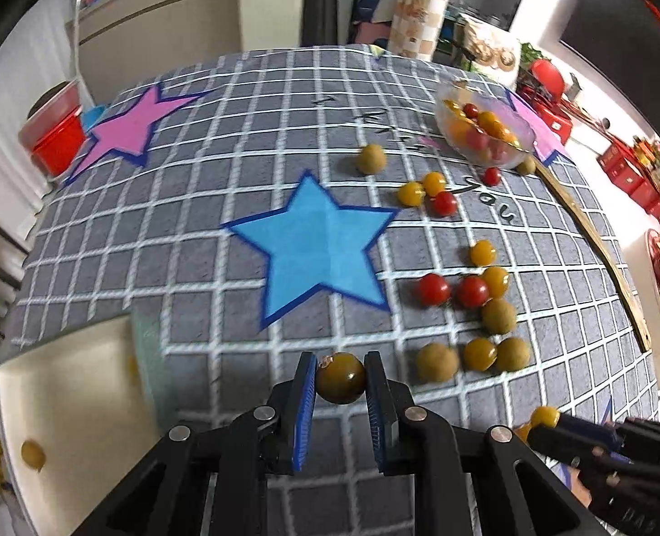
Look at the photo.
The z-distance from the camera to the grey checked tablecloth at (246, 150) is 24.3 cm.
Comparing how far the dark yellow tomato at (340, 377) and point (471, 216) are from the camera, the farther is point (471, 216).
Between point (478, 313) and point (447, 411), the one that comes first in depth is point (447, 411).
